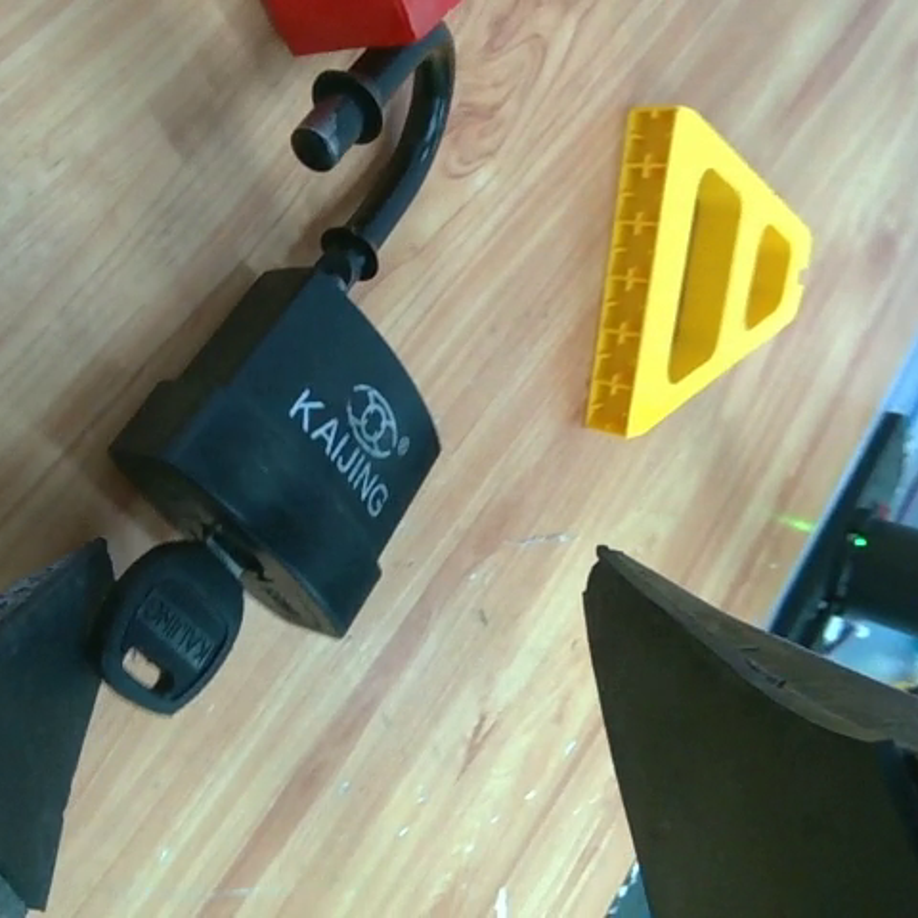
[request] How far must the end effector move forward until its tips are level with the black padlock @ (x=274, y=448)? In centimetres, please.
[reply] 1.1
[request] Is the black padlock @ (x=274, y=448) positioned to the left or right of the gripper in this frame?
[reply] left
